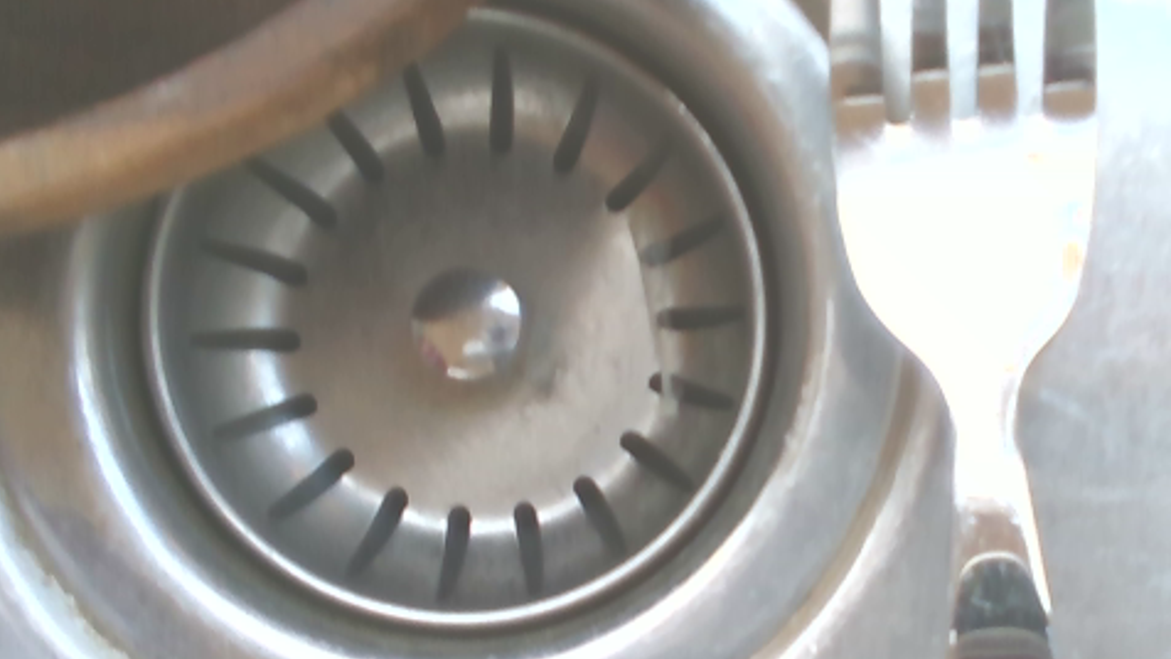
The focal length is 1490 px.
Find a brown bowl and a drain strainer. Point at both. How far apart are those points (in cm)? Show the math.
Brown bowl: at (161, 18), depth ~ 15.6 cm
Drain strainer: at (466, 328), depth ~ 19.7 cm
Difference across the image ~ 3.8 cm
Depth difference = 19.7 - 15.6 = 4.1 cm
Straight-line distance = sqrt(difference across the image**2 + depth difference**2) = sqrt(3.8**2 + 4.1**2) = 5.6 cm
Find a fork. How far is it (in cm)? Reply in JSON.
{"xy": [960, 239], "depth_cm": 14.9}
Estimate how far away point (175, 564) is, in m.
0.179
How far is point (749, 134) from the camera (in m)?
0.178
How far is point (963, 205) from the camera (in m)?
0.150
